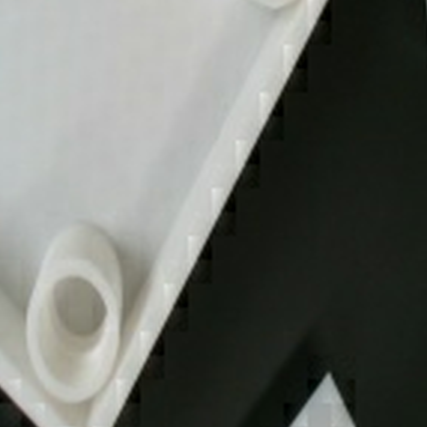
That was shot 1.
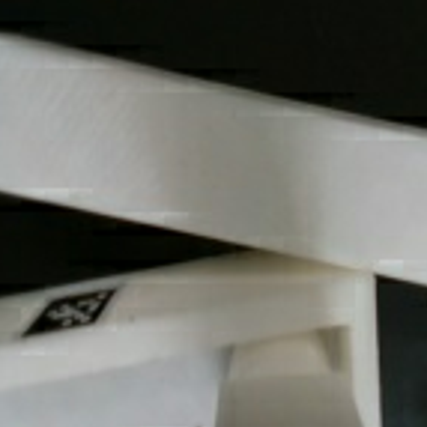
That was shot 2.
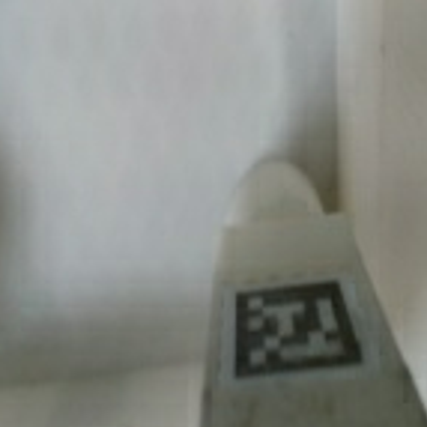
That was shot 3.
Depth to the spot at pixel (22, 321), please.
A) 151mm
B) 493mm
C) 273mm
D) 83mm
A
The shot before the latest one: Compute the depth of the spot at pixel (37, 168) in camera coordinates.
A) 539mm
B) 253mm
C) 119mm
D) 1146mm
C
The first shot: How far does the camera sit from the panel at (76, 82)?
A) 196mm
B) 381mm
A
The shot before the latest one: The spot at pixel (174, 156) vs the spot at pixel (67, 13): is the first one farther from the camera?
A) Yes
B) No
B
